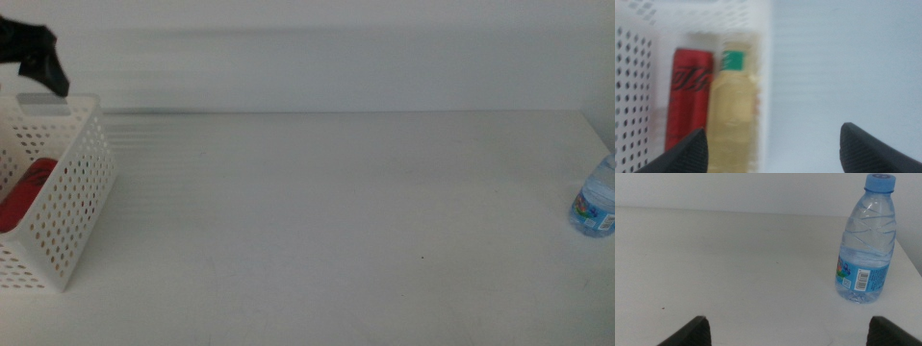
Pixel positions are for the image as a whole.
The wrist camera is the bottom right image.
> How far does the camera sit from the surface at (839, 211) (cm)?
around 62.1 centimetres
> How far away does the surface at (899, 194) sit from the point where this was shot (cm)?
around 58.2 centimetres
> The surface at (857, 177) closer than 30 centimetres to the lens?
no
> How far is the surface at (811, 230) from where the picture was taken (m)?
around 0.560 metres
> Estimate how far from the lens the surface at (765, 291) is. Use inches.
around 15.1 inches
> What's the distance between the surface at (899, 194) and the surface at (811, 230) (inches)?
around 8.5 inches
